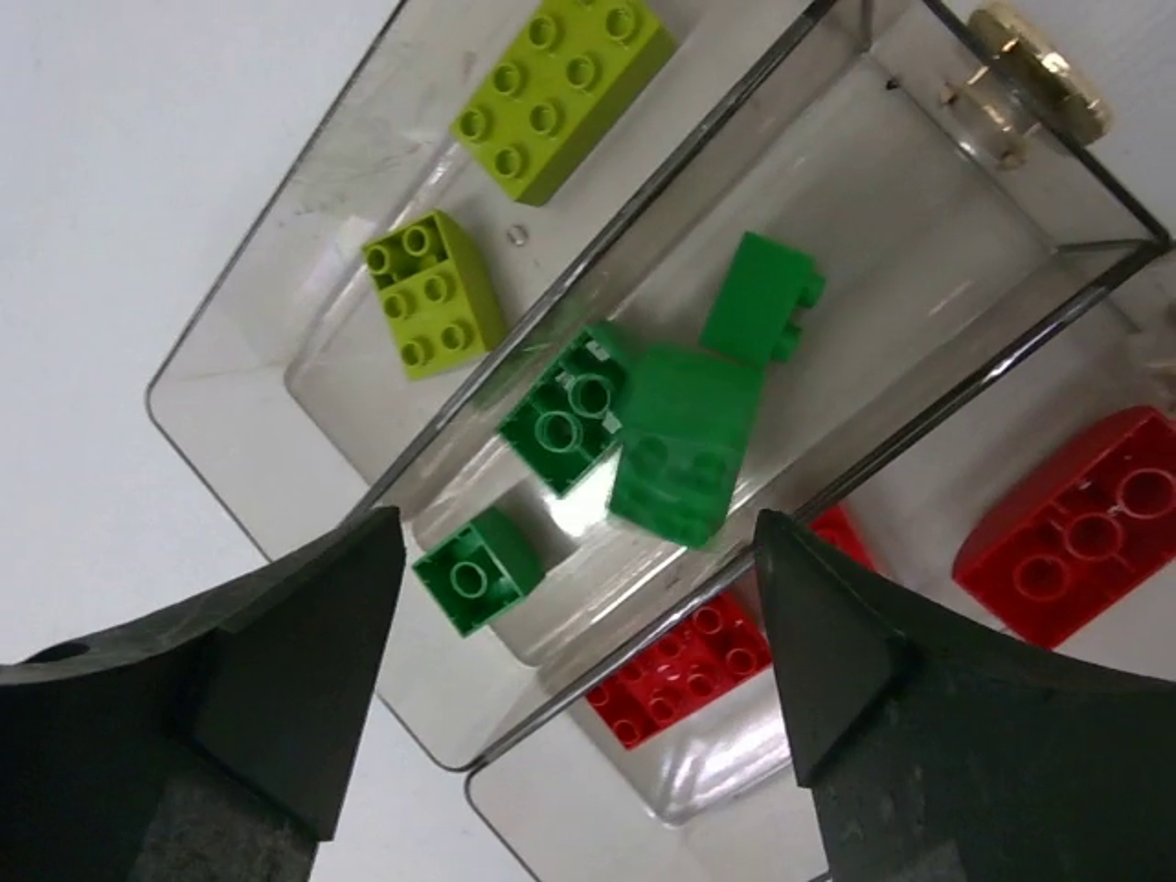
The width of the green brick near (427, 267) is 0.035 metres.
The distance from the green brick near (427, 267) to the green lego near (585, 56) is 0.081 metres.
